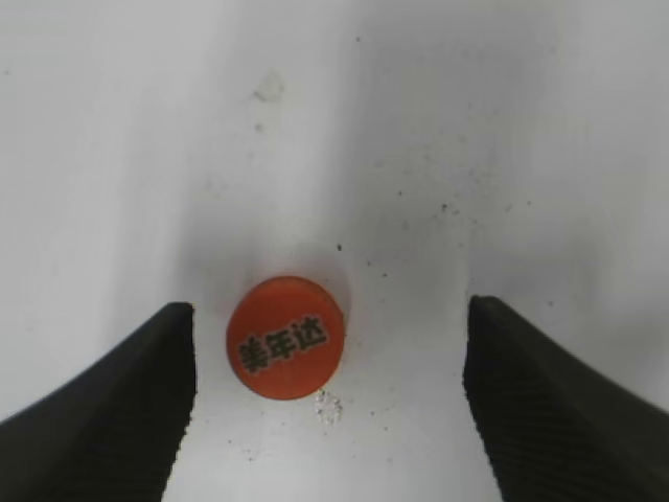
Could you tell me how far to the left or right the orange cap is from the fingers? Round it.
Left: 1 centimetre

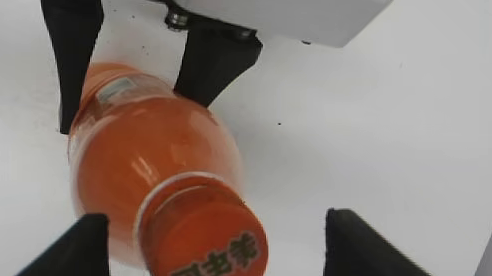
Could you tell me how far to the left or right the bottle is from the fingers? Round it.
Left: 2 centimetres

